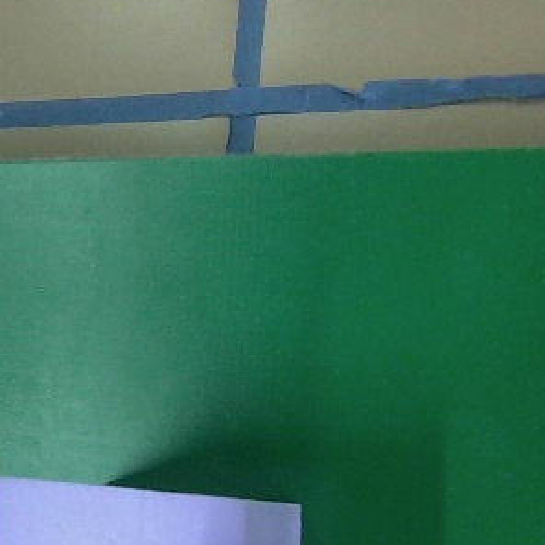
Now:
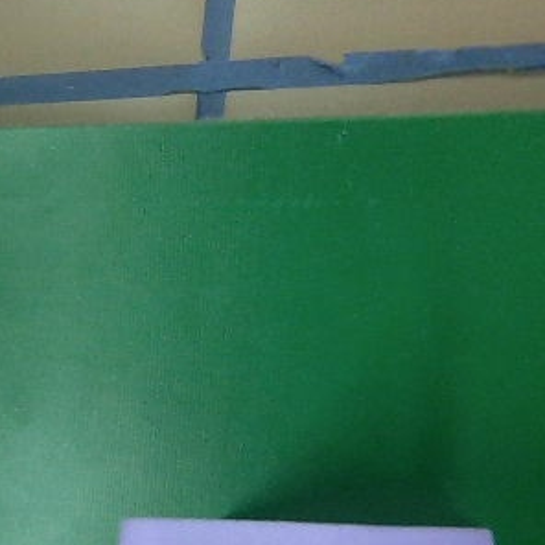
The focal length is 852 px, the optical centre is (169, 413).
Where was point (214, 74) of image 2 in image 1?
[245, 99]
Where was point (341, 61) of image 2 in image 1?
[361, 89]
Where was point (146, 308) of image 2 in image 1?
[197, 320]
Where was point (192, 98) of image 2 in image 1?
[225, 121]
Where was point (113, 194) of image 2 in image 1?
[166, 219]
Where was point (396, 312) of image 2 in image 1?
[417, 323]
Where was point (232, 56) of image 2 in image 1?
[262, 83]
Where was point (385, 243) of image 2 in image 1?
[407, 265]
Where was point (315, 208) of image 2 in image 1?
[346, 234]
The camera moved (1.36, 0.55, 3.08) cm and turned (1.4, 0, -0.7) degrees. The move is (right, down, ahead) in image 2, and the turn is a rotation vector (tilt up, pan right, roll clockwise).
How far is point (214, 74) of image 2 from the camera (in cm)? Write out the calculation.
Match in image 1: (245, 99)
Lens distortion: small
With the camera's turn undone = (245, 99) rotated by (-1.4, 0, 0.7) degrees = (248, 123)
Shift in y = 123 - 74 = 49 px
Pixels from centre = 123 - 413 = -290 px
Depth = (focal length * move down - pixels from centre * move ahead) / shift = (852 * 0.55 - (-290) * 3.08) / 49 = (468.6 - (-893.2)) / 49 = 1361.8 / 49 = 27.8 cm
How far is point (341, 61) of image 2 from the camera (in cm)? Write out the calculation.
Match in image 1: (361, 89)
Lens distortion: small
With the camera's turn undone = (361, 89) rotated by (-1.4, 0, 0.7) degrees = (363, 115)
Shift in y = 115 - 61 = 54 px
Pixels from centre = 115 - 413 = -298 px
Depth = (focal length * move down - pixels from centre * move ahead) / shift = (852 * 0.55 - (-298) * 3.08) / 54 = (468.6 - (-917.84)) / 54 = 1386.44 / 54 = 25.7 cm
